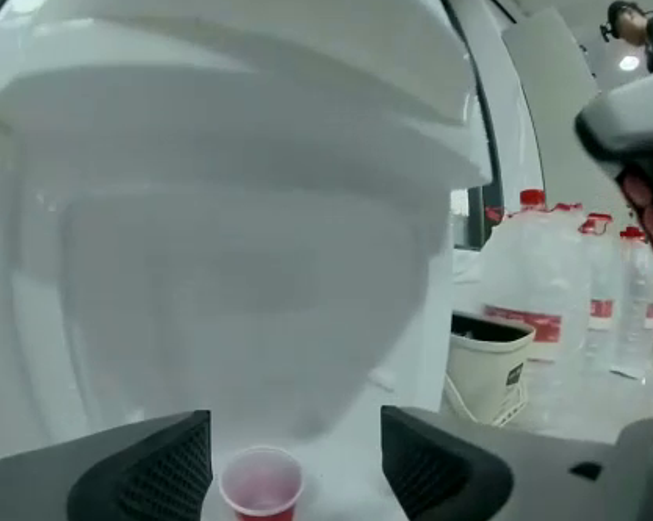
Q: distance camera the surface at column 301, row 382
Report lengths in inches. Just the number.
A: 11.3
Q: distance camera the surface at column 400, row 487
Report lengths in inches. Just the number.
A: 2.4
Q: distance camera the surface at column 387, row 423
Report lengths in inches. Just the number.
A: 3.0
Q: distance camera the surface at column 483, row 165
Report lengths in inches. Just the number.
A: 6.5
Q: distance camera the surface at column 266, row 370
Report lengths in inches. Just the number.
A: 10.7
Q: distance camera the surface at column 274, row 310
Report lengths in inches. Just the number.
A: 10.8
